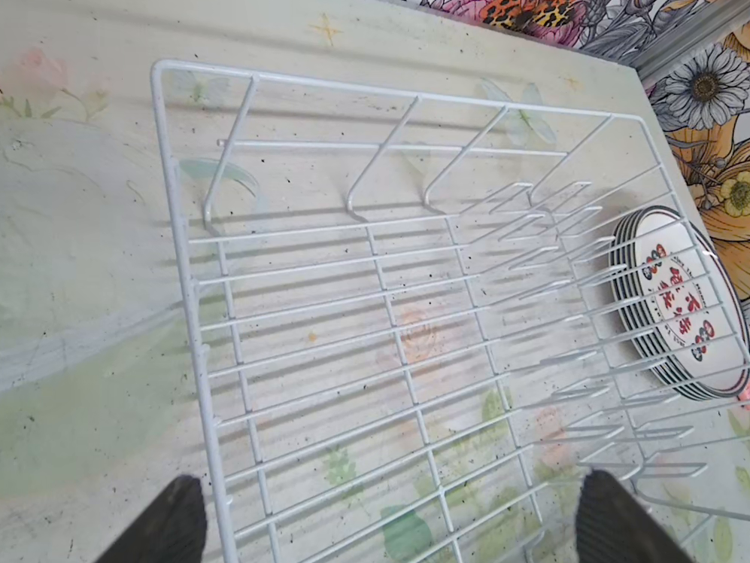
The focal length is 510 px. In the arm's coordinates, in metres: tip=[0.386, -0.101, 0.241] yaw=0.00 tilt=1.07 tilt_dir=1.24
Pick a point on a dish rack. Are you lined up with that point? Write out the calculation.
Dish rack: at (420, 372)
Spot straight below the gripper: (164, 521)
Error right in the picture ≈ 0.163 m
Error up in the picture ≈ 0.090 m
Picture right, in the arm's axes = (cos(yaw), sin(yaw)) = (cos(0.00), sin(0.00)) = (1.000, 0.000)
Picture up, in the arm's axes = (-sin(yaw), cos(yaw)) = (0.000, 1.000)
Move = error right × picture right + error up × picture up = 0.163 × (1.000, 0.000) + 0.090 × (0.000, 1.000) = (0.163, 0.090) m
New position = tip + move = (0.386, -0.101) + (0.163, 0.090) = (0.549, -0.011) m
Length of the move = √(0.163² + 0.090²) = 0.186 m
Lined up (within 0.02 m)? 0.186 ≥ 0.02, so no
